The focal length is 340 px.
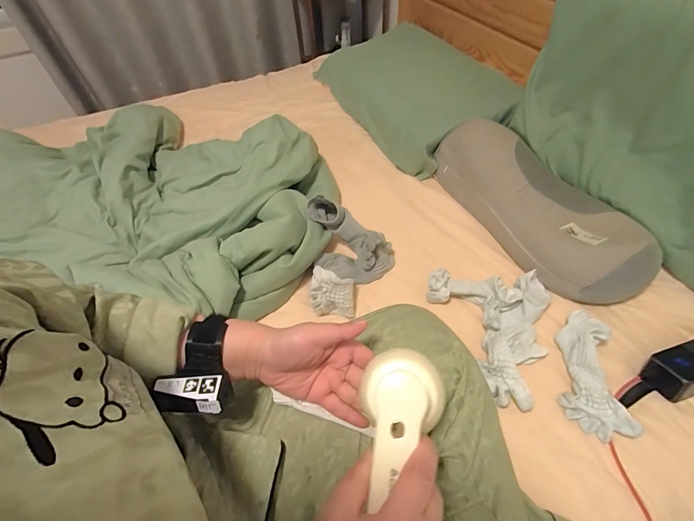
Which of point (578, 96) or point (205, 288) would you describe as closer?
point (205, 288)

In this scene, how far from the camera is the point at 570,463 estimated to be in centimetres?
45.5

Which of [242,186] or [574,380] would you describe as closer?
[574,380]

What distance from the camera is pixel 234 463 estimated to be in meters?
0.34

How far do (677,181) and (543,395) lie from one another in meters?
0.41

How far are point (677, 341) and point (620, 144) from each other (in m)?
0.35

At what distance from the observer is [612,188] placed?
2.064 feet

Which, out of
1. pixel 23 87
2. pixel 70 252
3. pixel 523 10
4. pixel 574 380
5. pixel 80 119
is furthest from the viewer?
pixel 23 87

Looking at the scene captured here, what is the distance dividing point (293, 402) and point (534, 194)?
0.58m

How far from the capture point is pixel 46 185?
74.6cm

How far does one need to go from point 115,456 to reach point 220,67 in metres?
1.71

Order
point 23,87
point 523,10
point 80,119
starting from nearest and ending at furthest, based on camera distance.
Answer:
1. point 523,10
2. point 80,119
3. point 23,87

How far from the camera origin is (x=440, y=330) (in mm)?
405

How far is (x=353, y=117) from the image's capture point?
1051 mm

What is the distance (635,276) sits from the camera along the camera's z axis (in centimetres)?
57.4

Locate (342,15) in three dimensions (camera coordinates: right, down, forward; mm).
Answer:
(-23, -1112, 1543)

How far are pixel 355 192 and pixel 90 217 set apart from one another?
0.59 metres

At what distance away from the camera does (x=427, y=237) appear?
74.6cm

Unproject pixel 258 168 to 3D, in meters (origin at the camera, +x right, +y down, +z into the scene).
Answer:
(-0.186, -0.194, 0.712)

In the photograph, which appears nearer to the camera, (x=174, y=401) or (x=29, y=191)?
(x=174, y=401)

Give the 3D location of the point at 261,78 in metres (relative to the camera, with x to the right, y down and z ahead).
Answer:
(-0.322, -0.680, 1.273)

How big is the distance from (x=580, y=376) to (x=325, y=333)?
16.11 inches

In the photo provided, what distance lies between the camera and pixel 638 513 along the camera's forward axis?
0.42m
